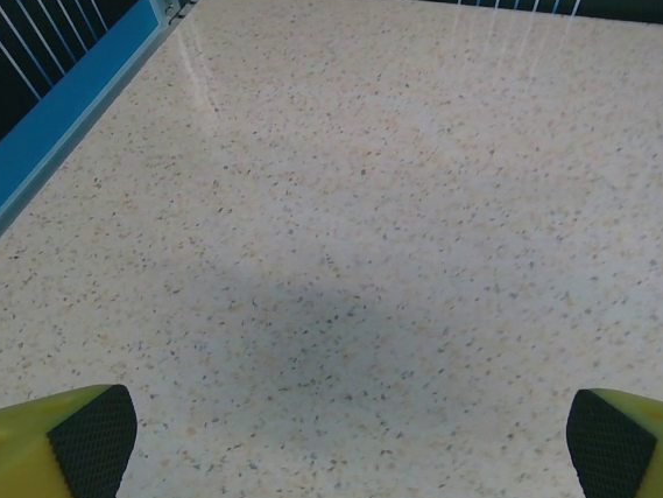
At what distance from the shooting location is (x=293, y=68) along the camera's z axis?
0.400 metres

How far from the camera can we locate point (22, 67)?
38.5 cm

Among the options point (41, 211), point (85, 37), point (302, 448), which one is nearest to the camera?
point (302, 448)

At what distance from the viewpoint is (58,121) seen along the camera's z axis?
41.0cm

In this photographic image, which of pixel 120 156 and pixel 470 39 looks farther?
pixel 470 39

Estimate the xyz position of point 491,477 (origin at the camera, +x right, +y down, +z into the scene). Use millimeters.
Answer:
(74, 105, 207)

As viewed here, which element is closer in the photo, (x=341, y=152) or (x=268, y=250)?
(x=268, y=250)

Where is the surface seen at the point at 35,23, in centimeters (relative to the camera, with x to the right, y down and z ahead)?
(-25.4, -19.3, 39.0)

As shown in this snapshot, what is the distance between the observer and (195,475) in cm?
21.6

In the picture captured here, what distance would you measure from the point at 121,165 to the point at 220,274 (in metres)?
0.133

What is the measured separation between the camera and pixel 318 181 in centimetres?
31.9

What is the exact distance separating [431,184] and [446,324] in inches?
4.15

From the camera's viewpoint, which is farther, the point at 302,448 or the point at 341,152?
the point at 341,152

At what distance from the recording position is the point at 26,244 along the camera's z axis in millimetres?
301

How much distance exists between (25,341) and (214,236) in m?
0.121

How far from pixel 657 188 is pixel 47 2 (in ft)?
1.676

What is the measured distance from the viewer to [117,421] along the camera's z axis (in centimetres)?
8.8

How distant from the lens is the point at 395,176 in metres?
0.318

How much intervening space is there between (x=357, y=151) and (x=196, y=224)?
126mm

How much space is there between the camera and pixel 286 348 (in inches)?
9.81

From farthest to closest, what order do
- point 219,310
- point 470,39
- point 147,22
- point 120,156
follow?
point 147,22 → point 470,39 → point 120,156 → point 219,310

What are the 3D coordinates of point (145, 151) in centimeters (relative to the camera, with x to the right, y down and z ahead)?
(-14.2, -7.5, 34.7)

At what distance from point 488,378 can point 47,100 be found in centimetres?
42.6
